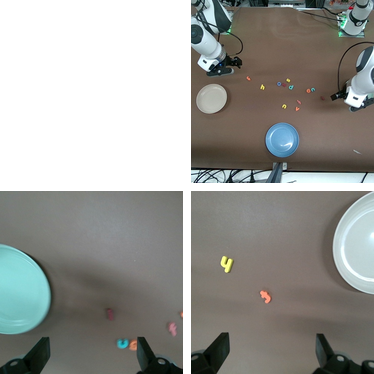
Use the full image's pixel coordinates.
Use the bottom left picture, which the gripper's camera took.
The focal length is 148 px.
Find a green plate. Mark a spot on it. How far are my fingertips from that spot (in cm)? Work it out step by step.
Where the fingertips would meet: pixel (93, 340), depth: about 16.4 cm
Green plate: pixel (10, 288), depth: about 33.7 cm
Forward = object depth - fingertip depth = 33.7 - 16.4 = 17.3 cm
Right of the fingertips: about -20.3 cm
Down from the fingertips: about -5.2 cm
Straight-line distance = sqrt(forward^2 + right^2 + down^2) = sqrt(17.3^2 + (-20.3)^2 + (-5.2)^2) = 27.2 cm
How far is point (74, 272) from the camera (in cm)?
33.1
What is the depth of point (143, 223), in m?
0.31
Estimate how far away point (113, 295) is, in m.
0.34
